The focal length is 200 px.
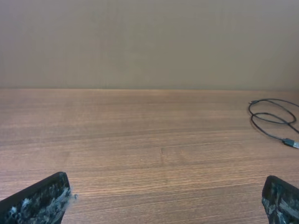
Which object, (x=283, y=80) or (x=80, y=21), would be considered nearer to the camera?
(x=80, y=21)

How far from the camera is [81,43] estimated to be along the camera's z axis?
1.820ft

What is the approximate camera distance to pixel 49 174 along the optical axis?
324mm

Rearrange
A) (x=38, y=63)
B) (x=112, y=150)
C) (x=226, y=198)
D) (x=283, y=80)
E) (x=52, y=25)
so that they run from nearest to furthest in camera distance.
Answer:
1. (x=226, y=198)
2. (x=112, y=150)
3. (x=52, y=25)
4. (x=38, y=63)
5. (x=283, y=80)

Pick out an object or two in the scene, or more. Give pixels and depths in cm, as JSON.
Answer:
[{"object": "table", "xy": [169, 134], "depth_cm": 42.4}]

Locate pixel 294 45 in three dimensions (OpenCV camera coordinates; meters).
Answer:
(0.469, -0.216, 0.607)

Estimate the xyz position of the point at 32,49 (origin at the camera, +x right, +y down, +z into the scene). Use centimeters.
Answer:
(-30.1, -16.3, 55.3)

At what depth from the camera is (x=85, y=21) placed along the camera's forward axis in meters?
0.53

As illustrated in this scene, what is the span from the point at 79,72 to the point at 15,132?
0.795ft

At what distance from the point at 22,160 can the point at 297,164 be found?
0.48 m

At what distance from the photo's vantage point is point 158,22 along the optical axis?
54.4 cm

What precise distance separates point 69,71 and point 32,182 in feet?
1.18

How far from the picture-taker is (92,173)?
0.33m

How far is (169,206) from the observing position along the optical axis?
27.5 cm

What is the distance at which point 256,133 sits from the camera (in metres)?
0.44

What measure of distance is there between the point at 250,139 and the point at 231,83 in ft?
0.94

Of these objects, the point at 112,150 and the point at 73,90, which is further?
the point at 73,90

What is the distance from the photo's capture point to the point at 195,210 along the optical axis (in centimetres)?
27.1
